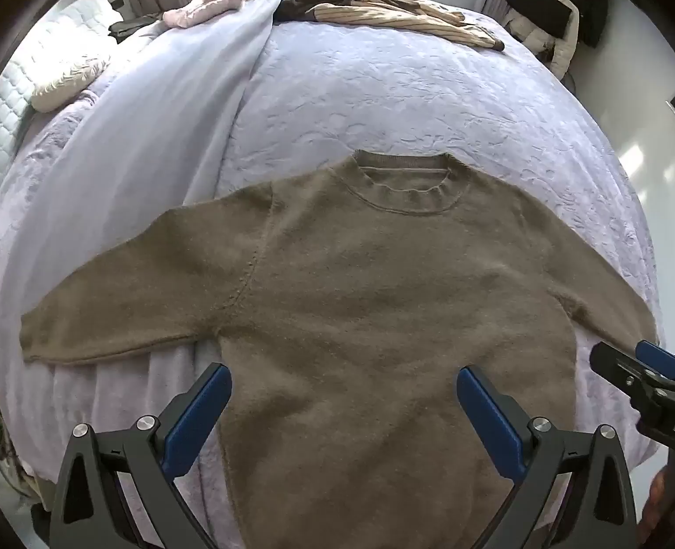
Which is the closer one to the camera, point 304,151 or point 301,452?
point 301,452

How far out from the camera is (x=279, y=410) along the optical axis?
0.217m

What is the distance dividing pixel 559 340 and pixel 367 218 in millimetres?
285

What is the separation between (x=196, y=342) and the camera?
0.817ft

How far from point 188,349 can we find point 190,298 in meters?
0.053

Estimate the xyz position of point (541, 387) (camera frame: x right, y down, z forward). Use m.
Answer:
(0.234, 0.126, 0.224)

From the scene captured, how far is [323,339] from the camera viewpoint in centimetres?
24.7

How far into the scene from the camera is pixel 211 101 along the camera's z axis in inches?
13.16

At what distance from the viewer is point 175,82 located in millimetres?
361

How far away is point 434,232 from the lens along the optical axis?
292 millimetres

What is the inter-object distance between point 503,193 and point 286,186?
0.952 feet

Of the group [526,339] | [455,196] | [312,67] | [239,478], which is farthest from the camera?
[312,67]

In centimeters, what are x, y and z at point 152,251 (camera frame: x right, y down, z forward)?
(-21.3, -2.9, 25.9)

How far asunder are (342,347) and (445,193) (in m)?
0.226

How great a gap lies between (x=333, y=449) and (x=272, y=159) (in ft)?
1.128

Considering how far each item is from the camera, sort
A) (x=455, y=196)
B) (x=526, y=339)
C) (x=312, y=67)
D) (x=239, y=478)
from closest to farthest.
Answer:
(x=239, y=478)
(x=526, y=339)
(x=455, y=196)
(x=312, y=67)

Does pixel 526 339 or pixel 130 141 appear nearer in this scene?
pixel 526 339

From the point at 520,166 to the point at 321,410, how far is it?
1.454 feet

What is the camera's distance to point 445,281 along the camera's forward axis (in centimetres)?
27.2

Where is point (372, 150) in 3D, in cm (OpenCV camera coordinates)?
(4.6, -16.7, 33.6)

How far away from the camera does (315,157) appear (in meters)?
0.333

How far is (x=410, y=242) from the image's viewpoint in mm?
287

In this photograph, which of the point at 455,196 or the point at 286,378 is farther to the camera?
the point at 455,196
